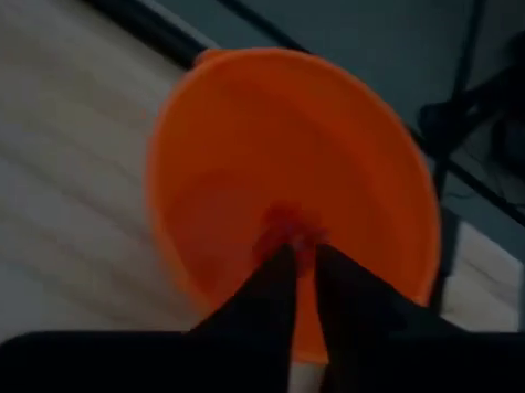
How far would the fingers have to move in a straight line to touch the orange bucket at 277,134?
12.6 cm
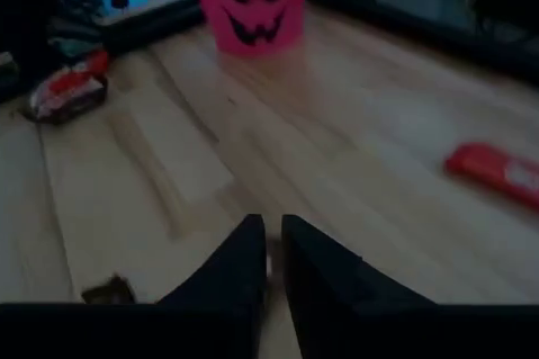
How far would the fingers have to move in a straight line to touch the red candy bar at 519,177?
20.7 cm
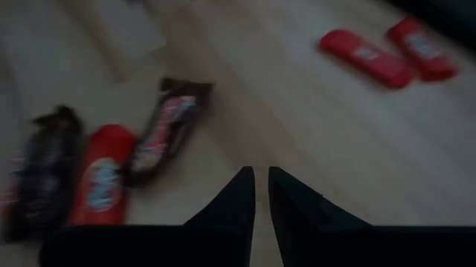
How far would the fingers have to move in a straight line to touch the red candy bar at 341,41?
19.0 cm
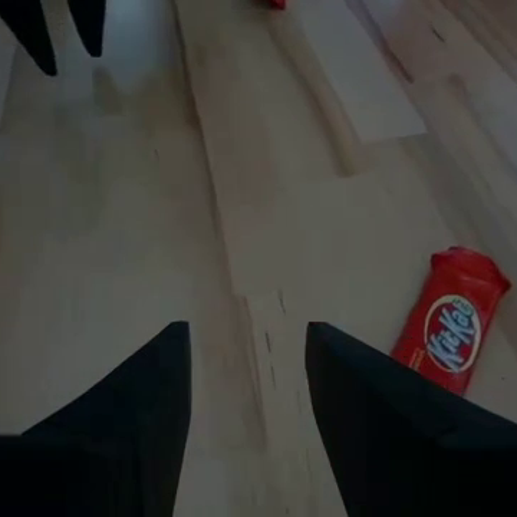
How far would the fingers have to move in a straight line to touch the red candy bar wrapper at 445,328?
12.3 cm
